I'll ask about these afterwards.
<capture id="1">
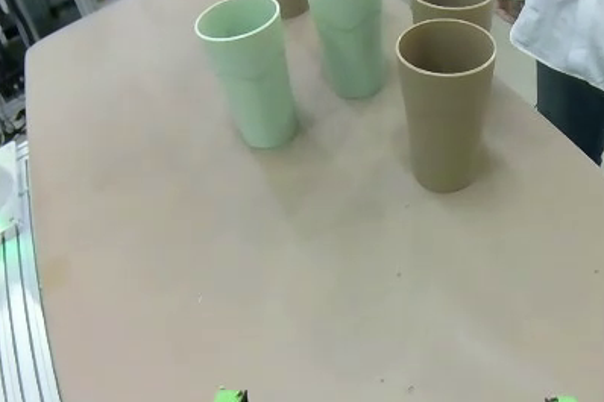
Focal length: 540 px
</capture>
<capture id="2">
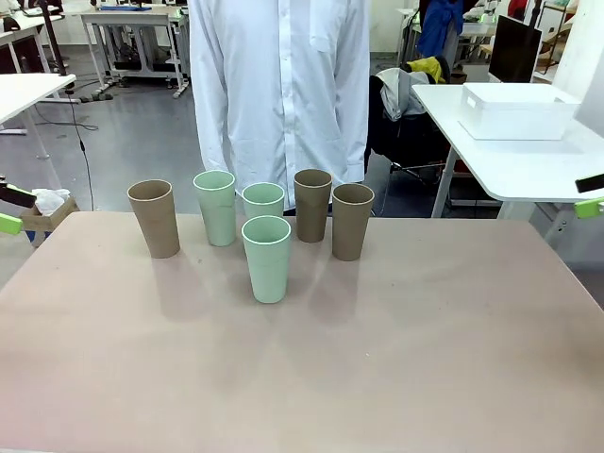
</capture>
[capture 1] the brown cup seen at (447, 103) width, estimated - 7.3 centimetres.
